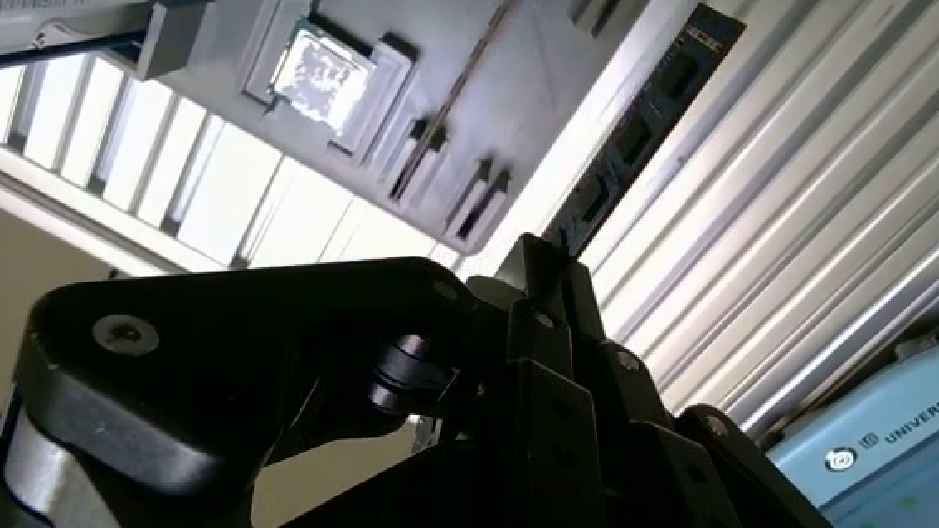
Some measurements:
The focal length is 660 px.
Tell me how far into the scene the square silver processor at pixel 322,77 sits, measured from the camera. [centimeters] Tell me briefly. The square silver processor at pixel 322,77 lies at roughly 28.5 centimeters from the camera.
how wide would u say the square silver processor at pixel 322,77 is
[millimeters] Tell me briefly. The breadth of the square silver processor at pixel 322,77 is about 37 millimeters.
